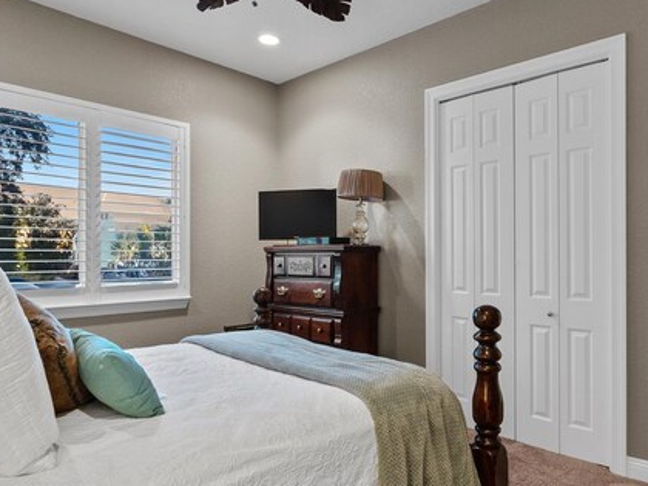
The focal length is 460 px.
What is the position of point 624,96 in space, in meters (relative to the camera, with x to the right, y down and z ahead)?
(1.65, -0.80, 2.40)

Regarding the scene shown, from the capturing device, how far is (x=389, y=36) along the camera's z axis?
361cm

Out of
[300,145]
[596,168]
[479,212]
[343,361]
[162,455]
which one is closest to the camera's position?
[162,455]

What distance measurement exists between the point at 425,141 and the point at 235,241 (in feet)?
6.48

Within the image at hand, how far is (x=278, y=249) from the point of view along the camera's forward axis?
12.5ft

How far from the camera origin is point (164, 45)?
3.95 metres

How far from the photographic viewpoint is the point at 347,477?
1.31 m

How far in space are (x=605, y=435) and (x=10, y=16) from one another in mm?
4485

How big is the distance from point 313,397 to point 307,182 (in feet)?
10.1

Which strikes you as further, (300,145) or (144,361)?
(300,145)

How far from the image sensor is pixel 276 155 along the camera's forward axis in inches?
185

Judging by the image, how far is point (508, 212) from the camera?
9.64ft

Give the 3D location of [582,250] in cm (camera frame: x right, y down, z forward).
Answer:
(153, 5, 258)

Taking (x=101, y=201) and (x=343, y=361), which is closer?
(x=343, y=361)

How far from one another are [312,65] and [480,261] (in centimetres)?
236

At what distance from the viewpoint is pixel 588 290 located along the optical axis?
8.34ft

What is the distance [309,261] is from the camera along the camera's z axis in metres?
3.58

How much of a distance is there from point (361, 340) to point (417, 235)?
902mm

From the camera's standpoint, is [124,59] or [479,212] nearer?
[479,212]

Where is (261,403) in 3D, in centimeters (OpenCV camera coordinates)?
(-19, 50, 147)

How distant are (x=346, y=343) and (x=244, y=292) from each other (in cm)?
141

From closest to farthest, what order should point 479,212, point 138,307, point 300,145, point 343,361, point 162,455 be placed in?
point 162,455
point 343,361
point 479,212
point 138,307
point 300,145

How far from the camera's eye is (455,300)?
323cm
